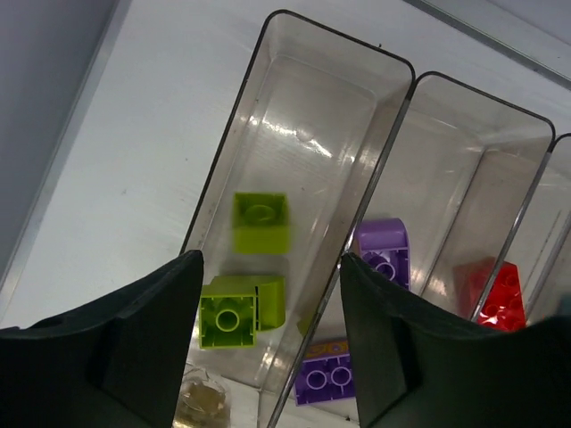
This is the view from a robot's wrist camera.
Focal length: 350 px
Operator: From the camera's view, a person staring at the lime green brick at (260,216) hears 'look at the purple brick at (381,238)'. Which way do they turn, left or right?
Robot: right
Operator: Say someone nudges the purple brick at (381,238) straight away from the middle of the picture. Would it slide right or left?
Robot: right
